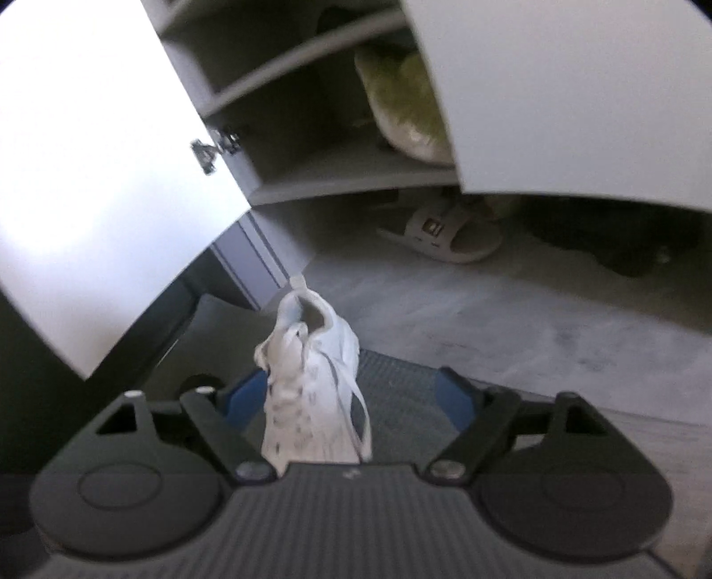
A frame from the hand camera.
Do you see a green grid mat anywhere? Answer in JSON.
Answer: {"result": false}
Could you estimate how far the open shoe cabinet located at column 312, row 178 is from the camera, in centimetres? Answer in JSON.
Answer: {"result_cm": 43.6}
